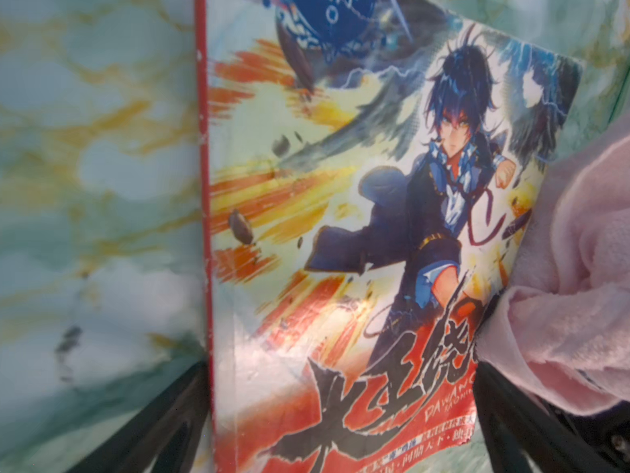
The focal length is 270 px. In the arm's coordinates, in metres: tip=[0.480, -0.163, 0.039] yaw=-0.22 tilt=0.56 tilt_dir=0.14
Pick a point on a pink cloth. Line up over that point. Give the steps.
Pink cloth: at (595, 333)
Spot straight below the gripper: (319, 352)
Offset right in the image ≈ 0.096 m
Offset up in the image ≈ 0.005 m
Image right, in the arm's axes = (cos(yaw), sin(yaw)) = (cos(-0.22), sin(-0.22)) = (0.976, -0.218)
Image up, in the arm's axes = (-sin(yaw), cos(yaw)) = (0.218, 0.976)
Move = offset right * image right + offset up * image up = 0.096 * (0.976, -0.218) + 0.005 * (0.218, 0.976) = (0.095, -0.016) m
New position = tip + move = (0.480, -0.163) + (0.095, -0.016) = (0.575, -0.179) m
Distance to move = sqrt(0.095^2 + (-0.016)^2) = 0.096 m
Lined up to begin with (within 0.02 m)? 0.096 >= 0.02, so no
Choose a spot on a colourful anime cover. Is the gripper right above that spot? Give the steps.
Colourful anime cover: at (384, 117)
Spot straight below the gripper: (319, 352)
Offset right in the image ≈ 0.026 m
Offset up in the image ≈ 0.083 m
Image right, in the arm's axes = (cos(yaw), sin(yaw)) = (cos(-0.22), sin(-0.22)) = (0.976, -0.218)
Image up, in the arm's axes = (-sin(yaw), cos(yaw)) = (0.218, 0.976)
Move = offset right * image right + offset up * image up = 0.026 * (0.976, -0.218) + 0.083 * (0.218, 0.976) = (0.043, 0.075) m
New position = tip + move = (0.480, -0.163) + (0.043, 0.075) = (0.523, -0.088) m
Distance to move = sqrt(0.043^2 + 0.075^2) = 0.086 m
Lined up (within 0.02 m)? 0.086 >= 0.02, so no
